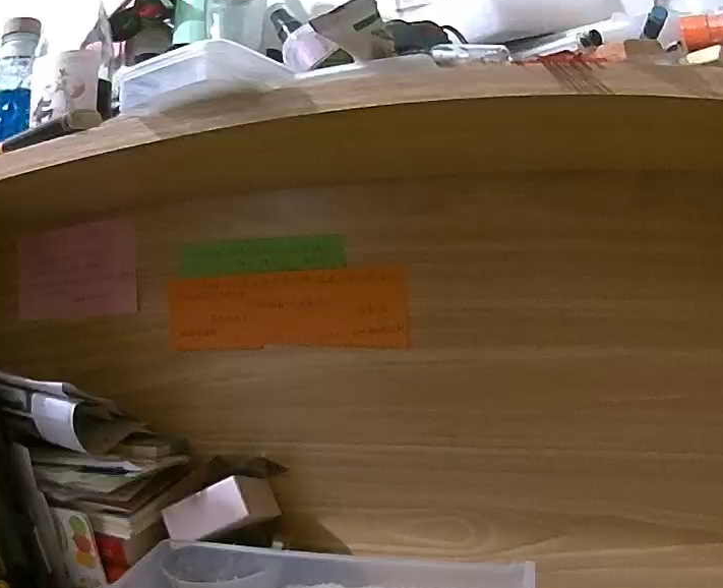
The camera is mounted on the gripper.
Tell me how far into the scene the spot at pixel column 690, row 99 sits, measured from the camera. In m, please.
0.233 m.
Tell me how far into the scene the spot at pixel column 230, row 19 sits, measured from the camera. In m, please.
0.391 m.
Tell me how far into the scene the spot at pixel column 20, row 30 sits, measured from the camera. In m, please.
0.366 m.
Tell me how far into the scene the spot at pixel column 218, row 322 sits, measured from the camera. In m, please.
0.519 m.
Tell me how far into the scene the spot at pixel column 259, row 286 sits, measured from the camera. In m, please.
0.509 m.
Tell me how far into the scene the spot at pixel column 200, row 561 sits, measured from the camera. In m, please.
0.402 m.
